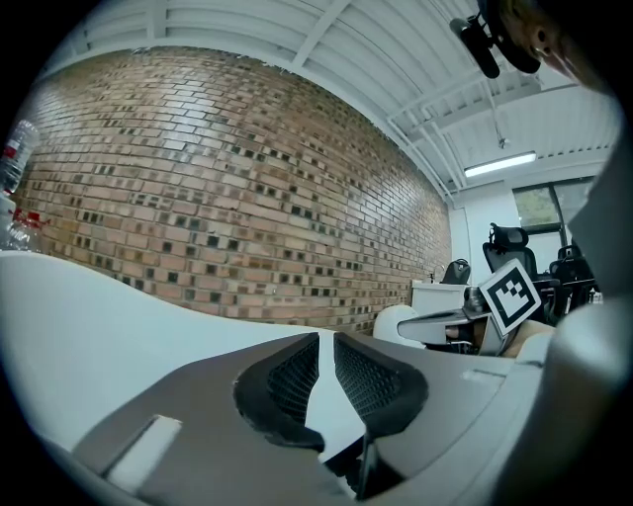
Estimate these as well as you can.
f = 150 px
- What's the range from the camera to the spot at pixel column 392, row 240?
[A] 4.10 meters
[B] 2.71 meters
[C] 1.18 meters
[D] 1.79 meters
- [C] 1.18 meters
- What's the range from the camera to the spot at pixel column 311, row 157?
[A] 0.39 meters
[B] 0.19 meters
[C] 0.09 meters
[D] 0.81 meters
- [D] 0.81 meters
- What's the range from the camera to the spot at pixel column 334, row 190?
[A] 0.89 meters
[B] 0.51 meters
[C] 2.65 meters
[D] 1.53 meters
- [A] 0.89 meters
- What's the range from the camera to the spot at pixel column 435, row 170?
[A] 4.26 meters
[B] 2.13 meters
- [B] 2.13 meters
- What's the range from the camera to the spot at pixel column 405, row 350?
[A] 0.04 meters
[B] 0.13 meters
[C] 0.24 meters
[D] 0.07 meters
- [D] 0.07 meters
- What's the range from the camera to the spot at pixel column 390, row 305?
[A] 1.63 meters
[B] 0.78 meters
[C] 1.13 meters
- [C] 1.13 meters
